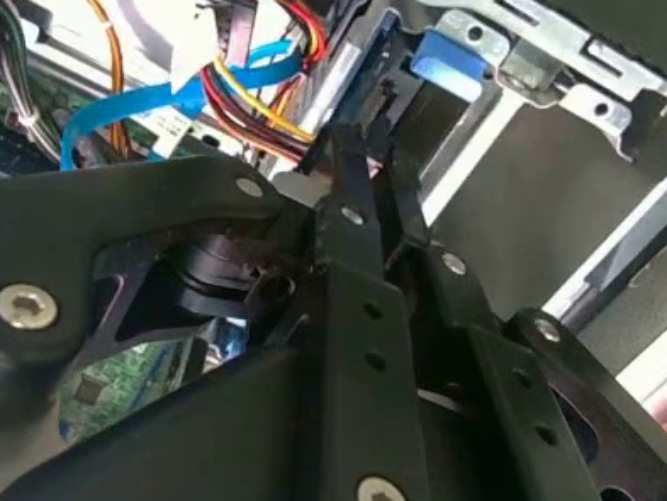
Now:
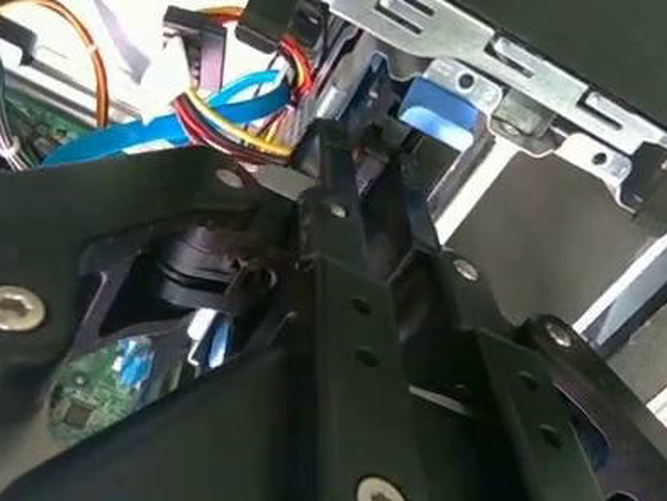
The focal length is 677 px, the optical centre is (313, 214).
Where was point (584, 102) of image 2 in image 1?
[587, 50]
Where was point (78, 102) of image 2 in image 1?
[92, 79]
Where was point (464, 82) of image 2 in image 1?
[473, 35]
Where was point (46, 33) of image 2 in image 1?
[62, 11]
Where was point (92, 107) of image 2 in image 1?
[106, 84]
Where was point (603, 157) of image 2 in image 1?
[604, 107]
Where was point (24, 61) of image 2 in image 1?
[40, 39]
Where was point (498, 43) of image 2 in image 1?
out of view
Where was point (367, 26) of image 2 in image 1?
out of view
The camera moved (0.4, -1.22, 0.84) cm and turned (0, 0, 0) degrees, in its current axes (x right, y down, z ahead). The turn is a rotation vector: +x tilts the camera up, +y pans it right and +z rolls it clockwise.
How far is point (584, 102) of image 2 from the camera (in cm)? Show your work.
In image 1: (587, 50)
Lens distortion: small
With the camera's turn undone = (587, 50) rotated by (0, 0, 0) degrees = (587, 50)
Shift in y = 50 - 102 = -52 px
Pixels from centre = 50 - 214 = -164 px
Depth = (focal length * move down - pixels from centre * move ahead) / shift = (677 * (-1.22) - (-164) * 0.84) / (-52) = (-825.94 - (-137.76)) / (-52) = -688.18 / (-52) = 13.2 cm
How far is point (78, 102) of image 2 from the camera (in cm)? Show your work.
In image 1: (92, 79)
Lens distortion: small
With the camera's turn undone = (92, 79) rotated by (0, 0, 0) degrees = (92, 79)
Shift in y = 79 - 102 = -23 px
Pixels from centre = 79 - 214 = -135 px
Depth = (focal length * move down - pixels from centre * move ahead) / shift = (677 * (-1.22) - (-135) * 0.84) / (-23) = (-825.94 - (-113.4)) / (-23) = -712.54 / (-23) = 31.0 cm
